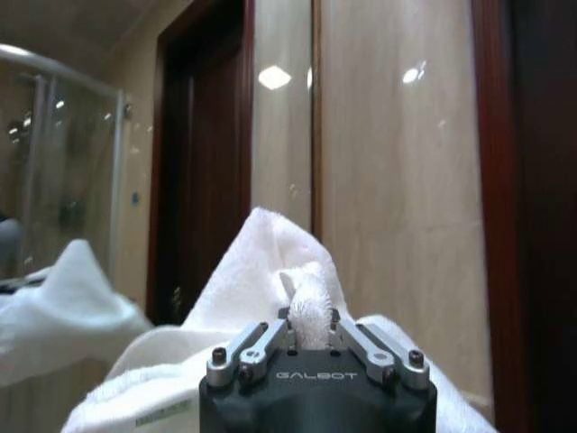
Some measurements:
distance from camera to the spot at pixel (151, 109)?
about 1.65 m

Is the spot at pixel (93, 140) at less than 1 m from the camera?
no

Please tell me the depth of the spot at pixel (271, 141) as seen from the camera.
about 1.08 m

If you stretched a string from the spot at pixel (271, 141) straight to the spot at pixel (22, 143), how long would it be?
about 1.67 m

